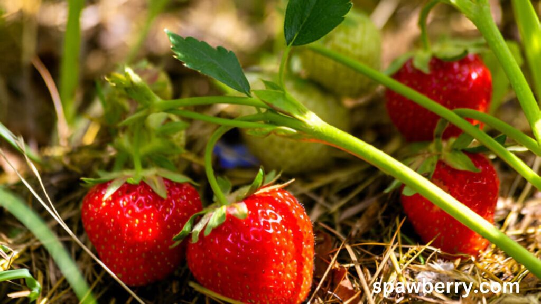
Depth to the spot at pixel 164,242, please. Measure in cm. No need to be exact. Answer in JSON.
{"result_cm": 22}
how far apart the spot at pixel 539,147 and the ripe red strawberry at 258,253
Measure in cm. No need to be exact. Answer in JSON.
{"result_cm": 8}
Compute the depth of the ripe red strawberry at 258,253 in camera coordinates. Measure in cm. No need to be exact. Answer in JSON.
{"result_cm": 20}
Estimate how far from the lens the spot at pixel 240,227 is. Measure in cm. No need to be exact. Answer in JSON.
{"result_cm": 20}
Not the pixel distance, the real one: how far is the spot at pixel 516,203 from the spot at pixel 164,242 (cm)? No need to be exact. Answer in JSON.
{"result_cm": 11}
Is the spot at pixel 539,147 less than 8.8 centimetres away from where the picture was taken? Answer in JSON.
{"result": false}
